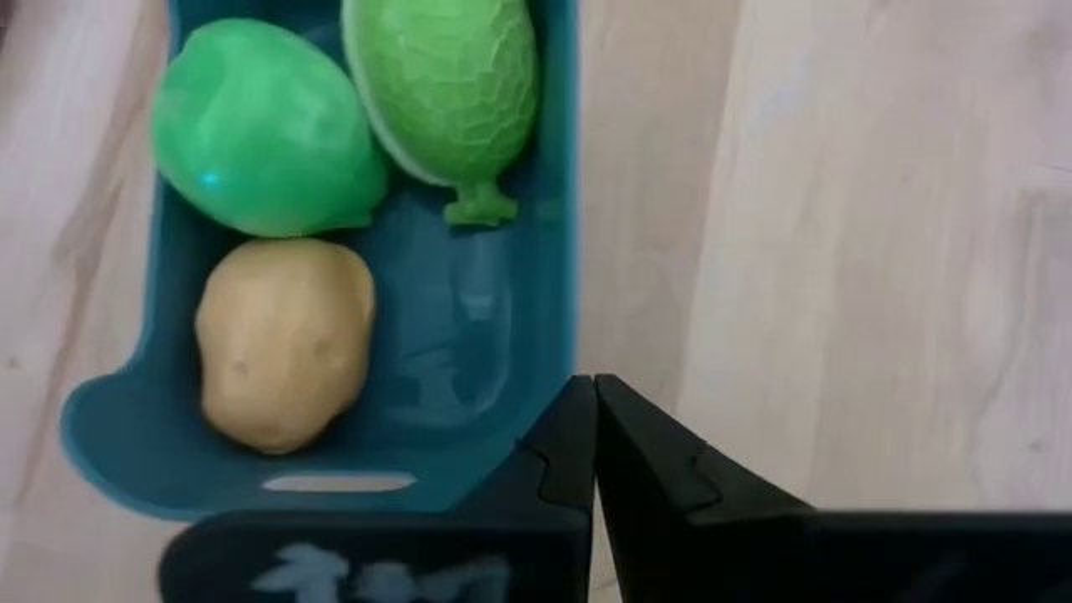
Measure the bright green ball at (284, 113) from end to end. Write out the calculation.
Actual span ≈ 4.7 cm
Opposite edges: (228, 227), (318, 47)
Span in pixels = √((318 − 228)² + (227 − 47)²) = 201 px
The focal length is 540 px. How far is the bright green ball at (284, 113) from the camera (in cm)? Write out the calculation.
Depth = focal length × actual span ÷ span in pixels = 540 × 4.7 ÷ 201 = 12.6 cm
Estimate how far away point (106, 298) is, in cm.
15.9
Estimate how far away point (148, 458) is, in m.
0.108
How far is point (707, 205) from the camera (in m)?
0.177
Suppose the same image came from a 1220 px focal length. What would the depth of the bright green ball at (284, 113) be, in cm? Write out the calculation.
Depth = focal length × actual span ÷ span in pixels = 1220 × 4.7 ÷ 201 = 28.5 cm
